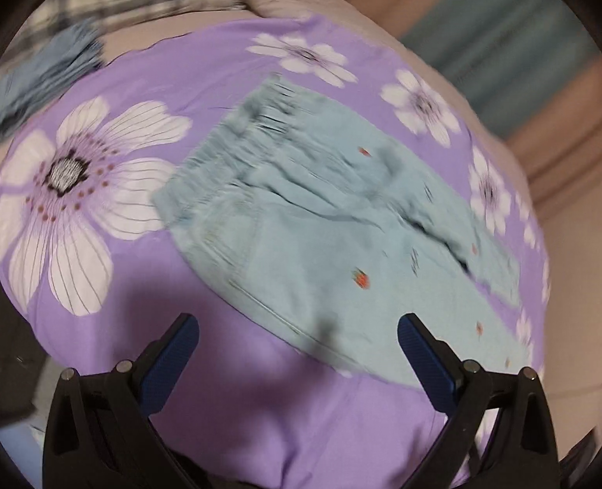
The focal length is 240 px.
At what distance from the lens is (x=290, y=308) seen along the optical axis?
0.186m

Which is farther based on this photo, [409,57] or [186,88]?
[409,57]

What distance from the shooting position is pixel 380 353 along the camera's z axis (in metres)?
0.202

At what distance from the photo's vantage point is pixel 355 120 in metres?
0.349

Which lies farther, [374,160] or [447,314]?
[374,160]

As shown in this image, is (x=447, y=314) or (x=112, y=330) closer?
(x=112, y=330)

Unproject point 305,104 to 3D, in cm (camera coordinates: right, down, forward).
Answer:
(0.6, -20.5, 30.4)

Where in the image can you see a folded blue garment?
(40, 83)

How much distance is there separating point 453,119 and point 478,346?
0.578m

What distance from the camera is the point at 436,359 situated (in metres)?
0.070

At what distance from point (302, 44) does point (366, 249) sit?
536 millimetres

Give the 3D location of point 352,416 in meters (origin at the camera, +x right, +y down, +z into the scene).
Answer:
(0.045, 0.152, 0.167)

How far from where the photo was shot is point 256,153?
0.776ft

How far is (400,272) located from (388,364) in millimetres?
103

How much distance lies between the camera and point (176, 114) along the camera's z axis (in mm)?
213

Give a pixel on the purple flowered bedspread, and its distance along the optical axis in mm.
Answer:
(106,297), 127 mm

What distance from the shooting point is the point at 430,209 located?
0.292 m

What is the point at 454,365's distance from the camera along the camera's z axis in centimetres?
6.4

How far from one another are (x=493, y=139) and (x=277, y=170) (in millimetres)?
1277
